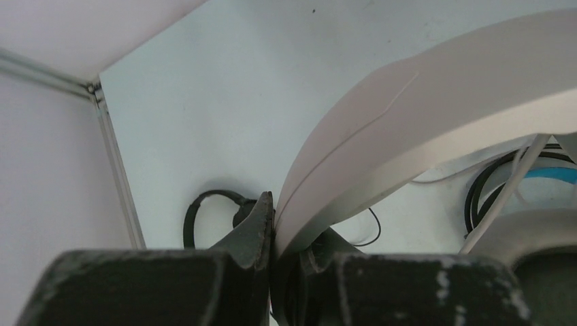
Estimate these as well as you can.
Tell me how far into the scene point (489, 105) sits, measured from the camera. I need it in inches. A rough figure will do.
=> I'd say 2 in.
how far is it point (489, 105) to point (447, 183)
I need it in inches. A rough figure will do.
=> Estimated: 15 in.
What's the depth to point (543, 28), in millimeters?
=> Maybe 59 mm.
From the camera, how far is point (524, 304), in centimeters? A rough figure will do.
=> The depth is 3 cm.
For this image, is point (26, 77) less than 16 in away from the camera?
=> no
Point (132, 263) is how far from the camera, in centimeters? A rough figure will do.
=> It's roughly 3 cm from the lens.
